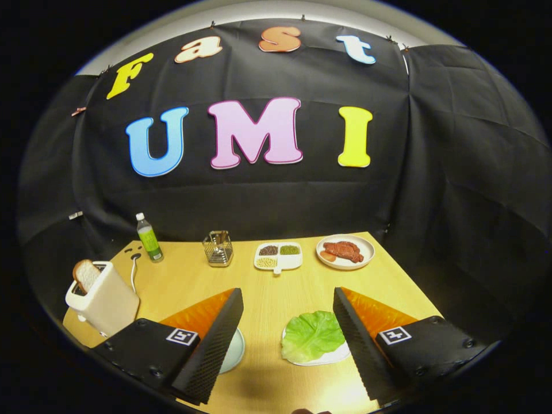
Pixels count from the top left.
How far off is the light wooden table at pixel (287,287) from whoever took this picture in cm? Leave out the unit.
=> 48.4
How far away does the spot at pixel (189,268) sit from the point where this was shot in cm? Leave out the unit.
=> 59.1
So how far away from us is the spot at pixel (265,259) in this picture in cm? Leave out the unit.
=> 61.4
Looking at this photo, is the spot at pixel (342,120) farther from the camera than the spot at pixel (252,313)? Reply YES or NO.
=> YES.
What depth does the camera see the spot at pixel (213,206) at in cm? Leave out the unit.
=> 77.6
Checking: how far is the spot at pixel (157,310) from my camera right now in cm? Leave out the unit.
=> 37.0
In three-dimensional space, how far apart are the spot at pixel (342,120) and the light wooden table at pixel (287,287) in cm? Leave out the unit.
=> 75.4
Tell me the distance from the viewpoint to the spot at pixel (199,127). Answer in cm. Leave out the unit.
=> 65.6
